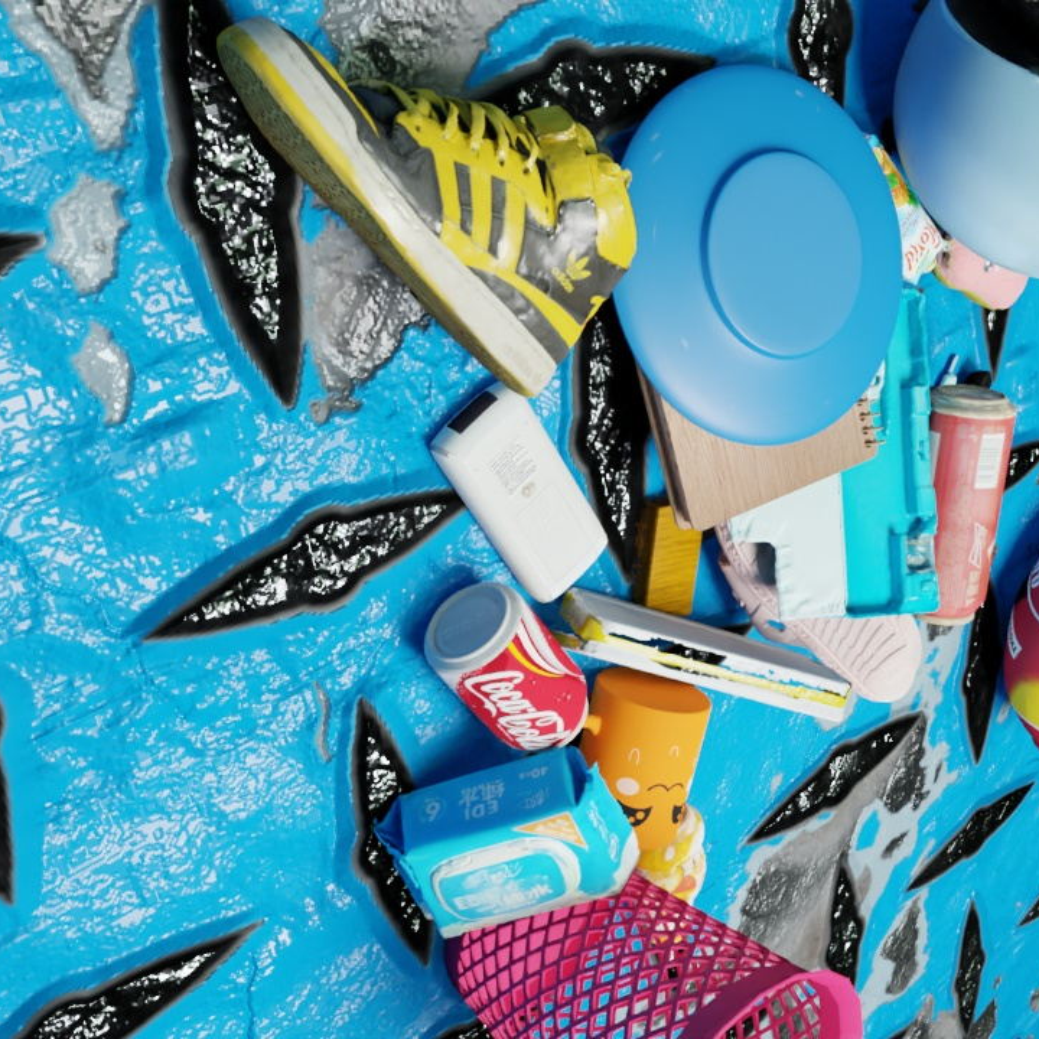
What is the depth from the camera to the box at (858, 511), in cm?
88.3
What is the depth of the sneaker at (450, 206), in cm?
63.6
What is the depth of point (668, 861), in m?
0.91
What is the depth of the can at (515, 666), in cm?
77.9
